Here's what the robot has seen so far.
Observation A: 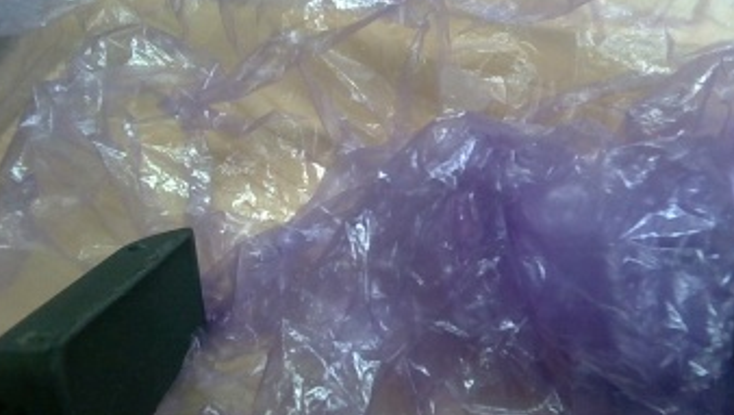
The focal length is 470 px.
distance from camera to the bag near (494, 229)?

It's 3.4 in away.

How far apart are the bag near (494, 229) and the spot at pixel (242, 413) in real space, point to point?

Somewhere around 2.1 in.

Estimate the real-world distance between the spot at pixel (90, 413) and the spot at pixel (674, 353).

Somewhere around 3.3 in.

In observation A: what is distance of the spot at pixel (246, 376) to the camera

I'd estimate 3.2 in.

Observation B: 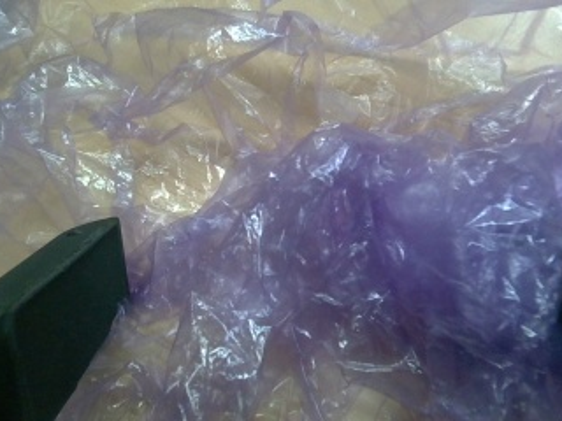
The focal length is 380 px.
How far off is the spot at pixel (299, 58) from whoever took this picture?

5.4 in.

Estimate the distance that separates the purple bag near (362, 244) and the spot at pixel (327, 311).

Somewhere around 0.7 in.

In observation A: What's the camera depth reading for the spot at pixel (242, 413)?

3.0 in from the camera.

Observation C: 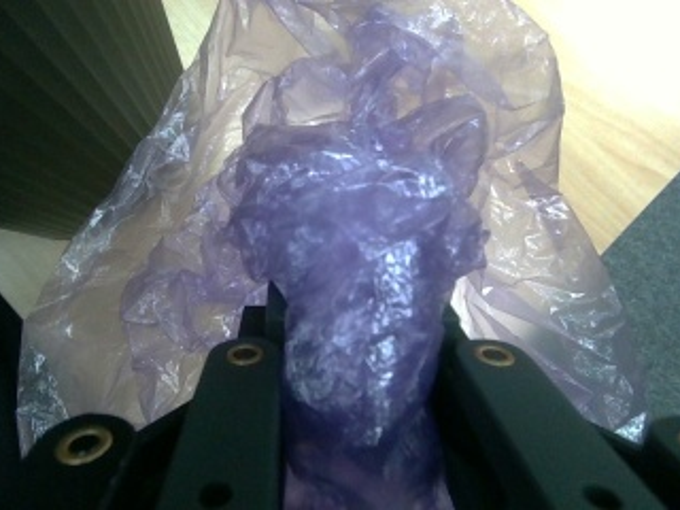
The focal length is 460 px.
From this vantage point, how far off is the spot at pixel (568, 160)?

It's roughly 15.6 in from the lens.

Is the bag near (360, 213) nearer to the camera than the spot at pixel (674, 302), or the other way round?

Should be the bag near (360, 213).

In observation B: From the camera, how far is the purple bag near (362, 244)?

Looks like 3.4 in.

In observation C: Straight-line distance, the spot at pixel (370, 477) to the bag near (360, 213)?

About 1.7 in, straight-line.

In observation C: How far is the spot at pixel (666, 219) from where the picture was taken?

Roughly 44.5 in from the viewpoint.

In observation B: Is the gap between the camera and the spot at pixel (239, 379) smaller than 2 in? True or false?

false

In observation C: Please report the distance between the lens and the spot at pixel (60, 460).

Close to 2.1 in.

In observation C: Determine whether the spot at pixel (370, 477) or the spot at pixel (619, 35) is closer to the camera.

The spot at pixel (370, 477) is closer to the camera.

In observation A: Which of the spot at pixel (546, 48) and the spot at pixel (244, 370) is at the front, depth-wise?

The spot at pixel (244, 370), by the look of it.

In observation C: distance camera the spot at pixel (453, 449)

I'd estimate 2.9 in.

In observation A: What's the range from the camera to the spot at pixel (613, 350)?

It's about 2.9 in away.

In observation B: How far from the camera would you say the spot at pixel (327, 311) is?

Looks like 3.2 in.

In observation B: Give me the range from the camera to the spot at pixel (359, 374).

Roughly 3.0 in from the viewpoint.

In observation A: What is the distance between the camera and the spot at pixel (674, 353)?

It's about 2.8 in away.

